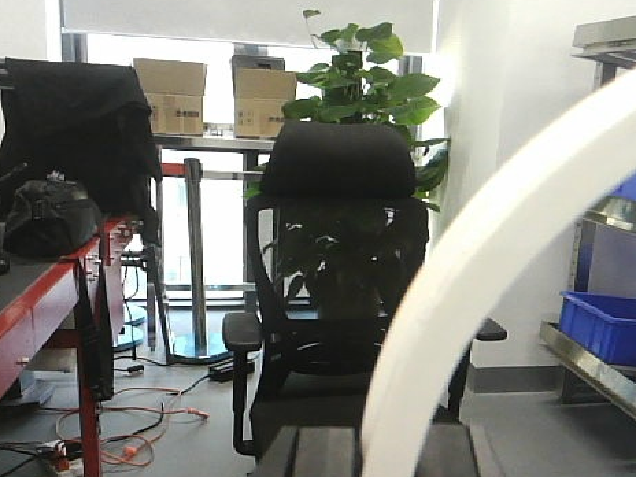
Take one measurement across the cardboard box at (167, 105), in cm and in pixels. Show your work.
Physical span ≈ 27.3 cm
Endpoints: (166, 133), (169, 61)
Span in pixels = sqrt((169 - 166)^2 + (133 - 61)^2) = 72 px
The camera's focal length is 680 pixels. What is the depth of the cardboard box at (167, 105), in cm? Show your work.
Distance = focal length * physical span / span in pixels = 680 * 27.3 / 72 = 257.8 cm
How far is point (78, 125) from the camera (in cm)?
178.5
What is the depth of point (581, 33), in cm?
219.3
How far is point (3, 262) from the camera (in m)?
1.37
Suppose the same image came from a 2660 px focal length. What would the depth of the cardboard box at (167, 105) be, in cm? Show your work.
Distance = focal length * physical span / span in pixels = 2660 * 27.3 / 72 = 1008.6 cm
